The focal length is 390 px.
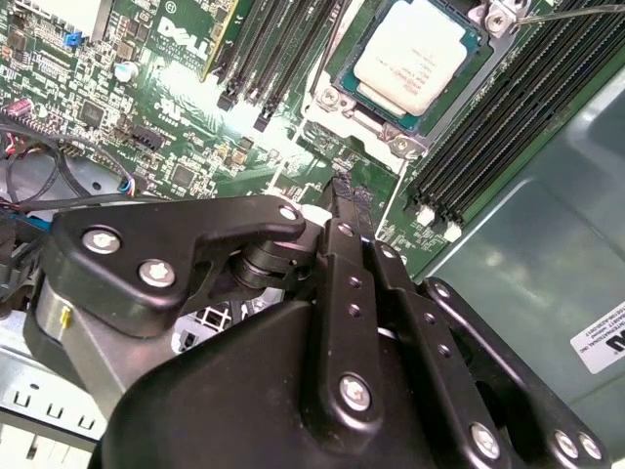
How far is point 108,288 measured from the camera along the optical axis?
2.54 inches

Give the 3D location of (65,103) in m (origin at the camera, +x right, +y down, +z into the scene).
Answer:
(-0.135, -0.072, 0.212)

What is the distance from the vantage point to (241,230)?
0.318ft

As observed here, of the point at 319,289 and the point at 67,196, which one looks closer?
the point at 319,289

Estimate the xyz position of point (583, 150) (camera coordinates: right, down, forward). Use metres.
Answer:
(0.134, -0.040, 0.189)

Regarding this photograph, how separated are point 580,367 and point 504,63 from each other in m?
0.142

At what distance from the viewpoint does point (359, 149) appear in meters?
0.218

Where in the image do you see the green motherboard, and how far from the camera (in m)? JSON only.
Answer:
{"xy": [187, 116], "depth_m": 0.213}

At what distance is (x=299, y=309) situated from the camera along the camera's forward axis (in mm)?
86

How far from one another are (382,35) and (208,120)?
0.101m

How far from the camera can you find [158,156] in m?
0.227

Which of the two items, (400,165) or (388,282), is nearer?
(388,282)

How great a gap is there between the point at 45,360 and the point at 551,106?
0.233 metres

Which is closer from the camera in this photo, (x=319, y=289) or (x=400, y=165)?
(x=319, y=289)

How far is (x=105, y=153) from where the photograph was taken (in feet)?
0.743

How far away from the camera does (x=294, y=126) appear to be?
0.697 feet

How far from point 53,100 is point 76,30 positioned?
0.142 feet

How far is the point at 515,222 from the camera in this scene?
0.207 m

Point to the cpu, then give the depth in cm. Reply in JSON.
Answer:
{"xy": [410, 55], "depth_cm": 18.3}
